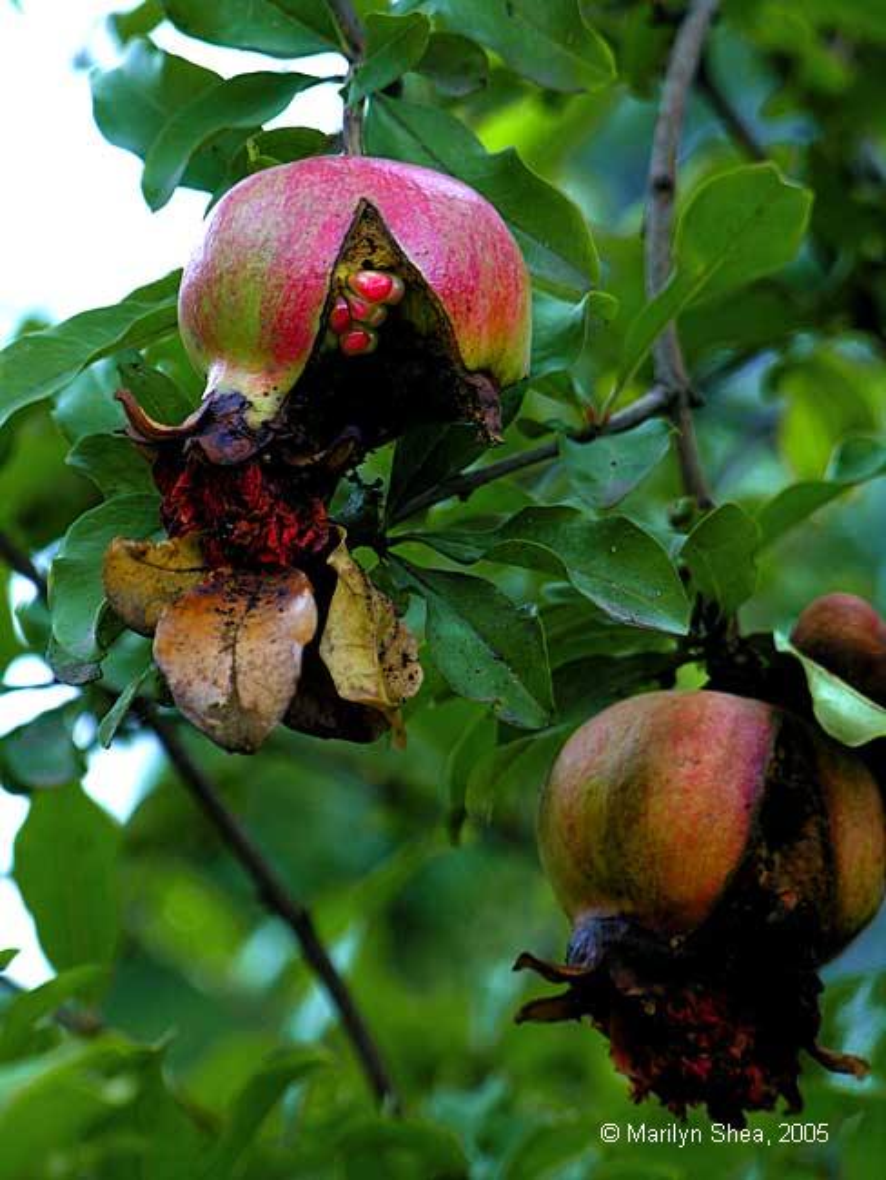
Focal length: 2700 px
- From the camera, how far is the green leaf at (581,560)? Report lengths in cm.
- Approx. 61.3 cm.
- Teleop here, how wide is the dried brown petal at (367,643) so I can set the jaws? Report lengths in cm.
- Approx. 1.8 cm.
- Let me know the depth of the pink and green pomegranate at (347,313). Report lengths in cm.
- Approx. 54.4 cm.
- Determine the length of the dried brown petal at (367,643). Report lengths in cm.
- Approx. 3.8 cm.
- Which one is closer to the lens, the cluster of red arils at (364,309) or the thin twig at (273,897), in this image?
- The cluster of red arils.
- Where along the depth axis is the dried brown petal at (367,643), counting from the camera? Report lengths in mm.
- Approx. 541 mm.
